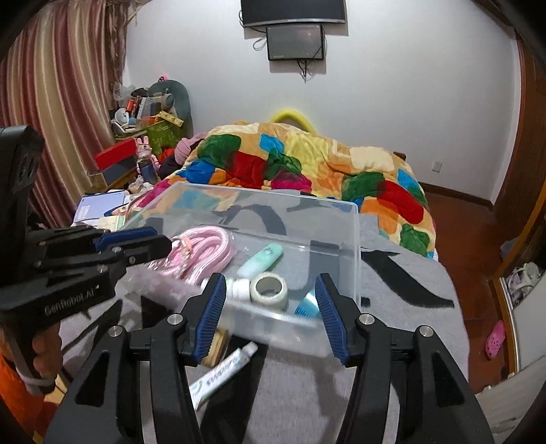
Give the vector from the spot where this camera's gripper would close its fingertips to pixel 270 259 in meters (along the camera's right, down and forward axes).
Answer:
(0.001, 0.003, 0.120)

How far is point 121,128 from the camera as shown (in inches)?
54.64

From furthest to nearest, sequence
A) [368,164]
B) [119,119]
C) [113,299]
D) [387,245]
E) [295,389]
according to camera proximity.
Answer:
[119,119] → [368,164] → [387,245] → [113,299] → [295,389]

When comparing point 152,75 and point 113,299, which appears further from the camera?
point 152,75

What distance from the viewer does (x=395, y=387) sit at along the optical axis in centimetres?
12.4

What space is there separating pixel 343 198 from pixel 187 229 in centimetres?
51.7

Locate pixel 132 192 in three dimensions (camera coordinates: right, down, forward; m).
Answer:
(-0.714, -0.180, 0.930)

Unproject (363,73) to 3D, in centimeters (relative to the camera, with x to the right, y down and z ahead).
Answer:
(68.4, -110.2, 110.9)

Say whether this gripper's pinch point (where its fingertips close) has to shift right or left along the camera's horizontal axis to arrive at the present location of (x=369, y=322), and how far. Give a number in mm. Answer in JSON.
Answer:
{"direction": "right", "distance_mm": 38}

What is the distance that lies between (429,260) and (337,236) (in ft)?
0.529

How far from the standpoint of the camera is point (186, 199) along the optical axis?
306 millimetres

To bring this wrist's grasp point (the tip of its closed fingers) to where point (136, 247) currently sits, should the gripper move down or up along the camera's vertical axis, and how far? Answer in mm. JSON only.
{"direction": "up", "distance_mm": 22}

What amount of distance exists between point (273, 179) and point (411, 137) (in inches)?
54.61

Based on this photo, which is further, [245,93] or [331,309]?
[245,93]

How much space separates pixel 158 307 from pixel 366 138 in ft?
5.646

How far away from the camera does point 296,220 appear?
0.271m

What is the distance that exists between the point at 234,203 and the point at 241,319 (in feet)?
0.551

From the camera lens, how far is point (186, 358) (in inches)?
2.37

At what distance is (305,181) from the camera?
71.2 cm

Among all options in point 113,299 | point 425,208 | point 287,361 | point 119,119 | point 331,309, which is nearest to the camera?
point 331,309

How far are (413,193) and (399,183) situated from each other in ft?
0.192

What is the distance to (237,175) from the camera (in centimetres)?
70.4

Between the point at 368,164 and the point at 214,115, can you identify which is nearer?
the point at 368,164

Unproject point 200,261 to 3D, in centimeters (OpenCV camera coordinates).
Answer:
(-8.1, 4.1, 23.8)

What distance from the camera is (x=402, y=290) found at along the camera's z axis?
0.212 meters

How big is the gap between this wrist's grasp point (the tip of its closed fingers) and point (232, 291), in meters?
0.084

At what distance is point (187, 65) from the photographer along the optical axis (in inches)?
52.04
